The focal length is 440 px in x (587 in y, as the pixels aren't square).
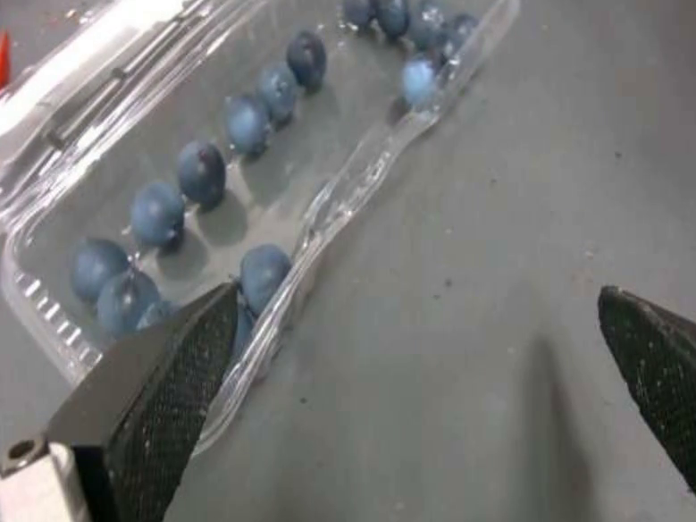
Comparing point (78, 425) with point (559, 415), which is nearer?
point (78, 425)

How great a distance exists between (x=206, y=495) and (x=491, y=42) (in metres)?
0.20

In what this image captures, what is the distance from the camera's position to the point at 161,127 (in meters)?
0.22

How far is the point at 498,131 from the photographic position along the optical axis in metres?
0.19

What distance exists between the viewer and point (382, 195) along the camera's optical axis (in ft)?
0.60

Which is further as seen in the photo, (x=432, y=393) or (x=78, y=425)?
(x=432, y=393)

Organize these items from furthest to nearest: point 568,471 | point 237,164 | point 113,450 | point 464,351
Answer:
point 237,164 → point 464,351 → point 568,471 → point 113,450

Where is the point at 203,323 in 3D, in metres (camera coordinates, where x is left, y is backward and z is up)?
(0.034, -0.105, -0.011)

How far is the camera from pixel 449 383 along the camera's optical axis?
0.456ft

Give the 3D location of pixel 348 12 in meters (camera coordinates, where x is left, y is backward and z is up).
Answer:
(0.000, -0.231, 0.098)

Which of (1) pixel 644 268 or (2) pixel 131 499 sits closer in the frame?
(2) pixel 131 499

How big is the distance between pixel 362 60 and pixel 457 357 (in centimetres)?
13.8

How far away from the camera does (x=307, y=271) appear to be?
16.8cm

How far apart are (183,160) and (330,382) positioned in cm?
9.4

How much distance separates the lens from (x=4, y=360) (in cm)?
16.7

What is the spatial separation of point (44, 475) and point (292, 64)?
17.3 centimetres

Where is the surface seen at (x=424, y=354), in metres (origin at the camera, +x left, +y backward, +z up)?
(-0.026, -0.145, -0.024)

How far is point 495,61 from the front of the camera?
0.22m

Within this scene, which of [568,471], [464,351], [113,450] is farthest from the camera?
[464,351]

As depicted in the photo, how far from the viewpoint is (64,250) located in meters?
0.19

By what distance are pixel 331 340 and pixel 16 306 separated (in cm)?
12.7

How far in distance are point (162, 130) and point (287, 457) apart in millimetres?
146

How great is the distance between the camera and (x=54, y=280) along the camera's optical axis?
18.3 cm
